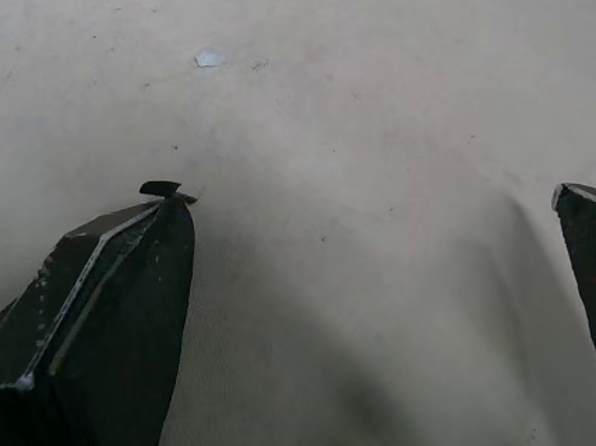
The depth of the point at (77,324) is 0.063 m.
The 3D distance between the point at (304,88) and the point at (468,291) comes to 0.055 m.
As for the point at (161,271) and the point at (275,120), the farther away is the point at (275,120).
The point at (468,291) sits 0.103 m from the camera.
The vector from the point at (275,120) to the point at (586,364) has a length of 0.076 m.
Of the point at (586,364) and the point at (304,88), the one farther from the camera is the point at (304,88).
